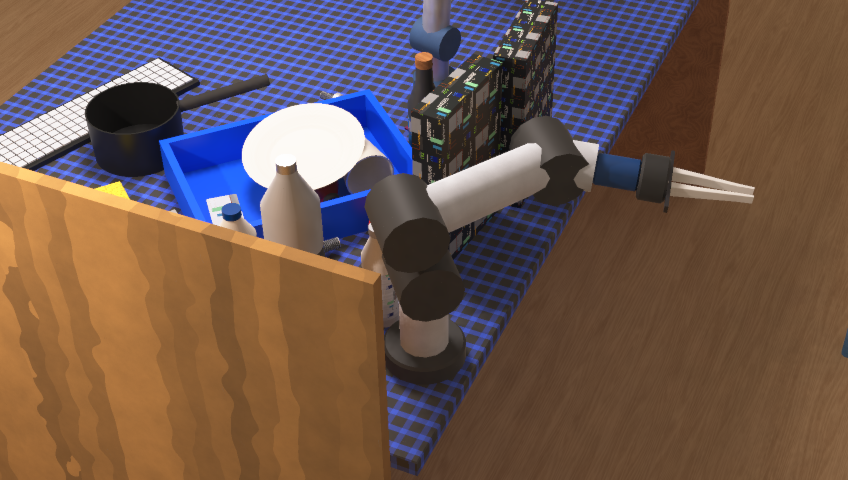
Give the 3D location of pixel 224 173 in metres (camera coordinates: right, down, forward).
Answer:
(-0.360, -0.120, 2.356)

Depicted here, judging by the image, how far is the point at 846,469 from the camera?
282.0 centimetres

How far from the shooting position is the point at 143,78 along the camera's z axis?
8.457 ft

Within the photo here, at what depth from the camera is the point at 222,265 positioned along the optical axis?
156.1 centimetres

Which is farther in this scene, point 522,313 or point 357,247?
point 522,313

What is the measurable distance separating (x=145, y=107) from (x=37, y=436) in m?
0.716

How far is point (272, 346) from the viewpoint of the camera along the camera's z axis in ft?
5.297

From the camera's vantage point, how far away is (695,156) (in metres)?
3.477

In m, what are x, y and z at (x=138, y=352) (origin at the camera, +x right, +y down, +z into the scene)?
(-0.382, 0.151, 1.748)

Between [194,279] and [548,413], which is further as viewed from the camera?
[548,413]

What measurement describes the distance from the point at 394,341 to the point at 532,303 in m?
1.311

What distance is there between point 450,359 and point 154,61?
1.048 meters

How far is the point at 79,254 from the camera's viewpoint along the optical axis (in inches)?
65.82

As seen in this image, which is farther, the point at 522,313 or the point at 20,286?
the point at 522,313

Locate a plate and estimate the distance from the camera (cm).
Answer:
[308, 138], 231.2 cm

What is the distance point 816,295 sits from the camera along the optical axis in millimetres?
3248

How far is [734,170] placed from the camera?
3650 millimetres

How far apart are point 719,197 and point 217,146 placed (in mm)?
910
